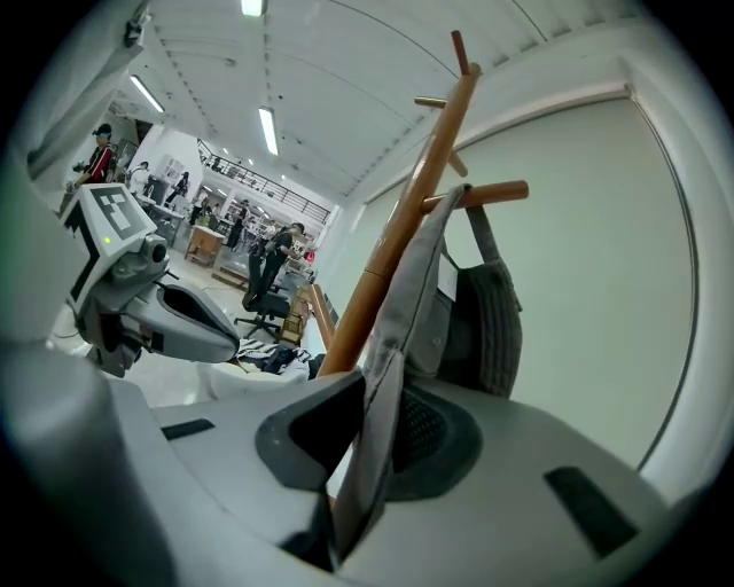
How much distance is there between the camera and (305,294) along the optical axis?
9.812ft

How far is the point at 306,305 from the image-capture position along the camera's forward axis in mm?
3164

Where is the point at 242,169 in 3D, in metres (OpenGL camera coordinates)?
(-3.601, 3.396, -3.651)

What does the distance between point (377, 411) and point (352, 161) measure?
3.294 meters

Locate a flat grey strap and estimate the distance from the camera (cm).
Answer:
(405, 302), 10.3 cm

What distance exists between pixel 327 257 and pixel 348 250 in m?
1.140

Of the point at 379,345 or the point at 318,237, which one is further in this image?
the point at 318,237

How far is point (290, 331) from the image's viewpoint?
2847 millimetres

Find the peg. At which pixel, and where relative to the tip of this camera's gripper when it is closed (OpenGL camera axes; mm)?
(490, 192), offset (113, 139, -17)

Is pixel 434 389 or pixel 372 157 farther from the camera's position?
pixel 372 157

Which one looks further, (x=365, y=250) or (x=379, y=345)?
(x=365, y=250)

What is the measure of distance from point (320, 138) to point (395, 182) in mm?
1388

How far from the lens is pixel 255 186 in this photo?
13.218ft

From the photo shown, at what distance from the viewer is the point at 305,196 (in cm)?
460.9

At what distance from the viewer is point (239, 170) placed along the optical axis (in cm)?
364.5

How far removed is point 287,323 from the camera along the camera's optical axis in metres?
2.937

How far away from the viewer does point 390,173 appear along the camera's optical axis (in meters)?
2.123

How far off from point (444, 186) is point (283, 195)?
192.90 inches

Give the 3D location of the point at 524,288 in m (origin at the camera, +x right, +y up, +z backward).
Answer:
(0.561, 0.003, -0.507)

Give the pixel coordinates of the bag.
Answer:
[496, 321]
